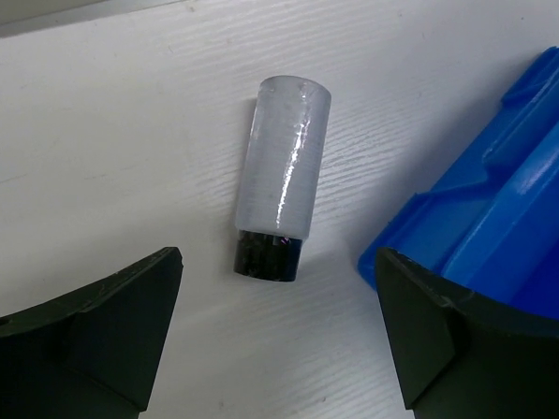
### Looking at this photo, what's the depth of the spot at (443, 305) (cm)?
I'd estimate 8.4 centimeters.

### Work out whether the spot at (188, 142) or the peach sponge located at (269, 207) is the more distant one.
The camera can't see the peach sponge from here.

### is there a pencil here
no

